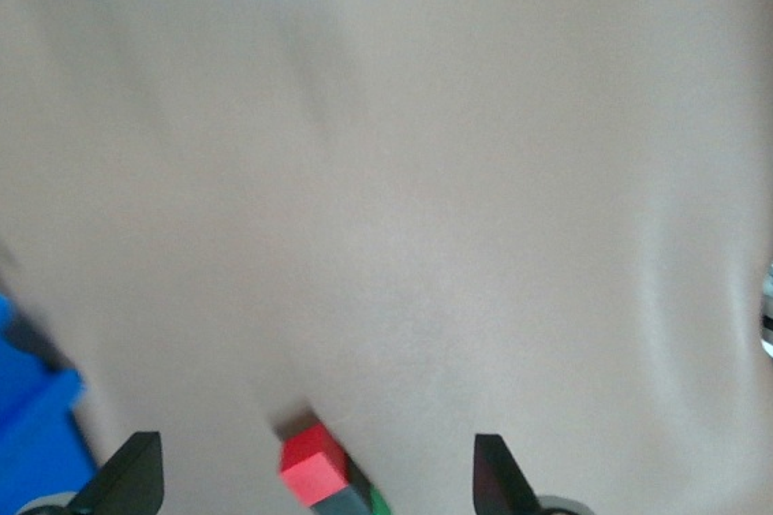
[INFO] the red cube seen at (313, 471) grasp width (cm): 4.7
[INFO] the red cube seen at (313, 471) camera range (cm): 35.3
